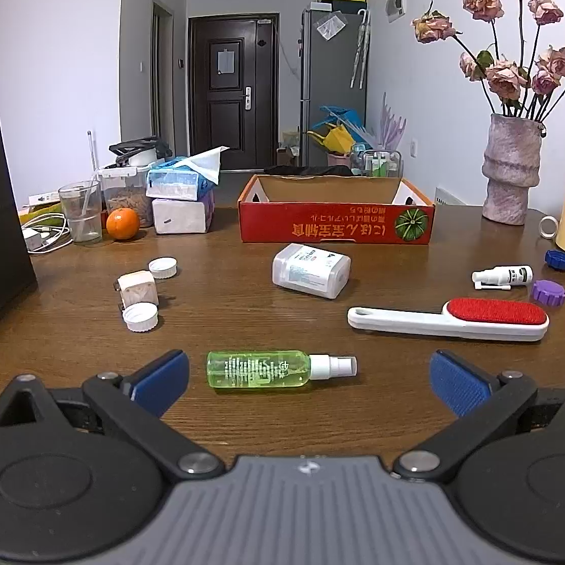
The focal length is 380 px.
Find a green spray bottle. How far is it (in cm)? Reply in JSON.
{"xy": [293, 368], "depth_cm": 31.1}
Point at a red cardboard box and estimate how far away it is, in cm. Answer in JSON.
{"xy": [316, 208], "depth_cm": 60.9}
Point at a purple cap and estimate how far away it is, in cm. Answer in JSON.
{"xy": [550, 293], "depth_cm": 44.7}
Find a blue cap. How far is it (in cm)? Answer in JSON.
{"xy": [558, 258], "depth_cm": 54.8}
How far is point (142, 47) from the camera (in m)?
2.758
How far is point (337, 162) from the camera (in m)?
2.818
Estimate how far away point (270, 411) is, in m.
0.296
